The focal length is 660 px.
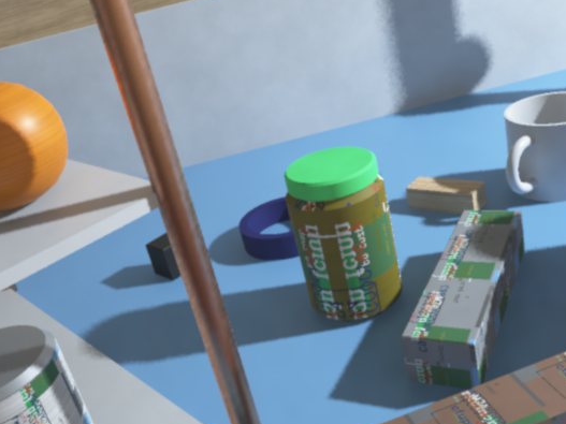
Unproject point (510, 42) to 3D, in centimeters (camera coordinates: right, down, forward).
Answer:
(31.6, -23.6, 92.9)

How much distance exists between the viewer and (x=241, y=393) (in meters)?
0.37

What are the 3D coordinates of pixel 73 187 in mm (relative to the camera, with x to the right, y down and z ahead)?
(-112, -13, 353)

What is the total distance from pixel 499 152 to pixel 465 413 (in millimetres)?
461

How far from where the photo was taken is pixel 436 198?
64.6 centimetres

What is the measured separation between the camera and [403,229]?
0.64 metres

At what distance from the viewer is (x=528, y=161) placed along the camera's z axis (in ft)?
2.02

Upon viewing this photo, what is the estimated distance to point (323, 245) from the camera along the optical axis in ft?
1.60

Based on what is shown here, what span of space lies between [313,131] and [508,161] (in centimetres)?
39.4

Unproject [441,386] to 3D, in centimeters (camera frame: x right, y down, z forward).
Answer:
(10.3, 11.4, 43.3)

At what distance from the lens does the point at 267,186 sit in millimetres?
809

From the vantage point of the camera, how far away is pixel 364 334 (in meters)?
0.50

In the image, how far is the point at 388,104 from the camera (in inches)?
37.13

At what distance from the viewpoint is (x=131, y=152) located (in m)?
0.93
